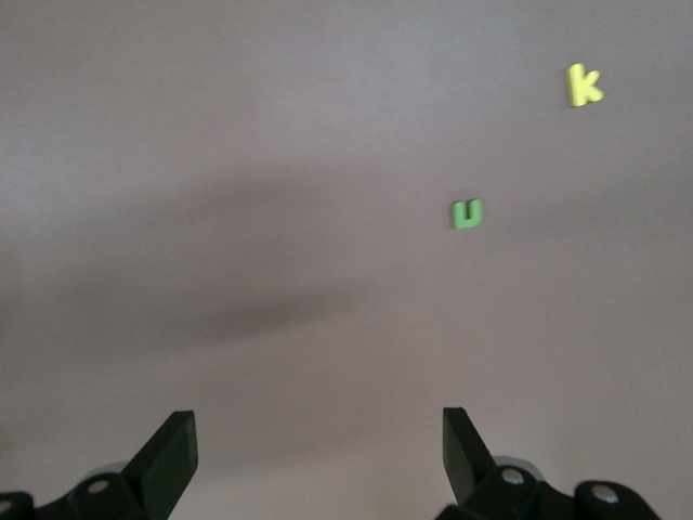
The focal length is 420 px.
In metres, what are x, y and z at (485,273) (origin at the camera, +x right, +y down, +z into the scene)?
(0.128, 0.011, 0.393)

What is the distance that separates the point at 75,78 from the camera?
32.3 centimetres

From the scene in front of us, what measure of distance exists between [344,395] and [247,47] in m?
0.33

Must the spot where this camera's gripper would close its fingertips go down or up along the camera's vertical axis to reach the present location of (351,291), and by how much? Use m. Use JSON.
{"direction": "up", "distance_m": 0.032}

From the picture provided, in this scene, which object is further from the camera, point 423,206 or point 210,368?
point 210,368

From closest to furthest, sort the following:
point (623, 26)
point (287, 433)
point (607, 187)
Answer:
point (623, 26), point (607, 187), point (287, 433)

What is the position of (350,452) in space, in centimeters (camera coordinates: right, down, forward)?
(0.2, 20.2, 44.3)

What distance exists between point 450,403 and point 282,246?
0.24m

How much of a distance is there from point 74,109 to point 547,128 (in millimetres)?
390

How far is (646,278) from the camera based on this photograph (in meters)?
0.41

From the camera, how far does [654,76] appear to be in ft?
1.15

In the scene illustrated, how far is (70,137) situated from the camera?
33.5 cm

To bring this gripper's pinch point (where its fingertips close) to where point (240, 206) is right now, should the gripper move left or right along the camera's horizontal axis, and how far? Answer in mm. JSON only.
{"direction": "left", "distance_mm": 82}

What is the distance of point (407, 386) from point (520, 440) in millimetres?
148

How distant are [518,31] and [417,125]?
0.11 m

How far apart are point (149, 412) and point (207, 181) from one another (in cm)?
23.9

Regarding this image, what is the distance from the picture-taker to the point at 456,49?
0.34m

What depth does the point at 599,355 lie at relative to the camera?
42.7 cm

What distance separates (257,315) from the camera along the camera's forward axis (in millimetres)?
390

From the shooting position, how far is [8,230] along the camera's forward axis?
0.35 m

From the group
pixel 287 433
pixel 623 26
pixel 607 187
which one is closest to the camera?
pixel 623 26

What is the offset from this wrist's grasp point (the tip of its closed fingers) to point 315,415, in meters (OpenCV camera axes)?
(-0.023, 0.097, 0.263)

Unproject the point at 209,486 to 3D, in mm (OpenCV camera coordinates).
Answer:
(-149, 241, 445)

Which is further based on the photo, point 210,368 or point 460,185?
point 210,368

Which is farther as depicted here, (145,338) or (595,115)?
(145,338)

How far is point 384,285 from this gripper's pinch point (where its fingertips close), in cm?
23.3

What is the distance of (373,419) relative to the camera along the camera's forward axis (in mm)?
433
